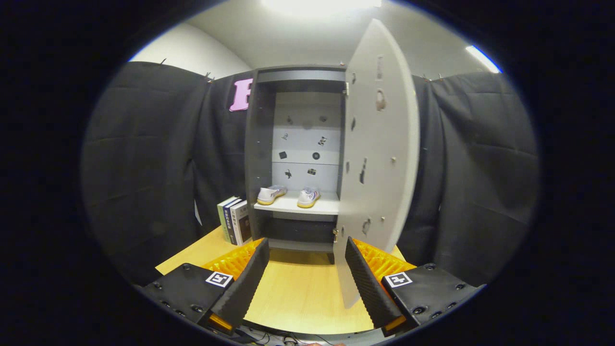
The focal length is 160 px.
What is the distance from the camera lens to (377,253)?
4.21 inches

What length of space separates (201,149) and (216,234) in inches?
28.63

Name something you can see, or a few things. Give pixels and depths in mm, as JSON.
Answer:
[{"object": "wooden table", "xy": [298, 293], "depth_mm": 420}, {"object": "light shelf", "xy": [287, 203], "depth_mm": 625}, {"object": "shoe cabinet", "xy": [259, 144], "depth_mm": 610}]

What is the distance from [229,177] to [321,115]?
2.491 feet

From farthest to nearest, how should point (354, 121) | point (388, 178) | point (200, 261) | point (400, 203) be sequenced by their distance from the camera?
point (200, 261), point (354, 121), point (388, 178), point (400, 203)

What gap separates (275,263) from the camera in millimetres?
598

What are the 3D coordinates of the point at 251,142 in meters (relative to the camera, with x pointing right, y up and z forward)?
(-0.217, 0.154, 0.524)

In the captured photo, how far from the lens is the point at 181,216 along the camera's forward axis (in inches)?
32.58

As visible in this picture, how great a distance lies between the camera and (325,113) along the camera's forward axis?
0.779 m

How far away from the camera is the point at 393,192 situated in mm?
202

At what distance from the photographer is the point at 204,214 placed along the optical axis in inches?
40.74

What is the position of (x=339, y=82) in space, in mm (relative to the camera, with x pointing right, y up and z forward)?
(111, 445, 515)

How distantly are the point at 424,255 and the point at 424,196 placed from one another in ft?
1.759

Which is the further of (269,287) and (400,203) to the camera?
(269,287)

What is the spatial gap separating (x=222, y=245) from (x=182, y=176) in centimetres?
66.7

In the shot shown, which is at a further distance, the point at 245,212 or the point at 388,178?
the point at 245,212

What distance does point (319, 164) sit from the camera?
0.825 metres

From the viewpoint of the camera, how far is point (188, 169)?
934 mm
